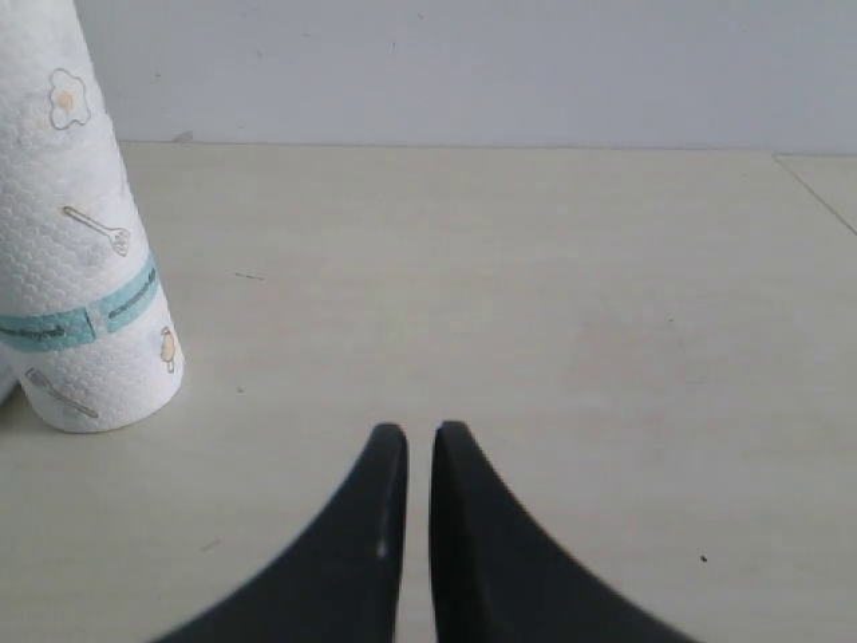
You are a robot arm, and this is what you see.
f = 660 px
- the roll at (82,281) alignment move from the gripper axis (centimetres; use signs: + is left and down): [15.6, 3.0]
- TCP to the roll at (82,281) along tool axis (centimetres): 18.9
